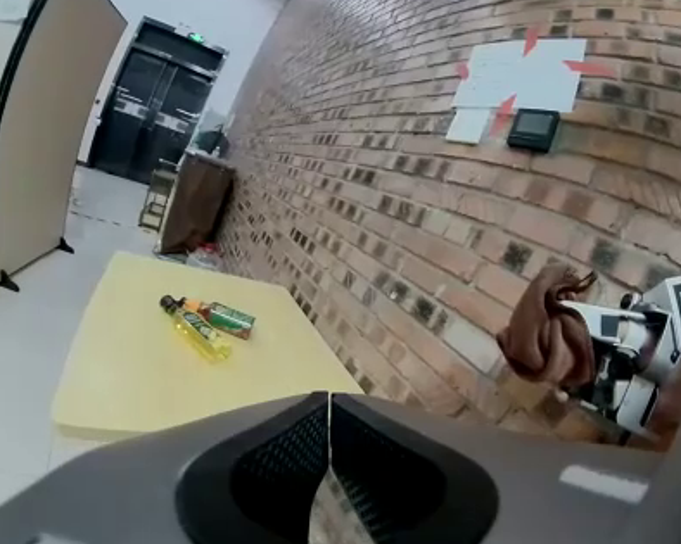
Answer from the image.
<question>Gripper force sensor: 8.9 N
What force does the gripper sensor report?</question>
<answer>8.9 N</answer>
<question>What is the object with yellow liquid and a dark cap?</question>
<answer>A bottle</answer>
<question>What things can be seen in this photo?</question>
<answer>Table, bottle, small box, wall, papers, cloth, doors, gripper</answer>
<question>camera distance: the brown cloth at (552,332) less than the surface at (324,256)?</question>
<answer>Yes.</answer>
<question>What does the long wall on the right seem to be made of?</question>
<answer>It seems to be made of bricks.</answer>
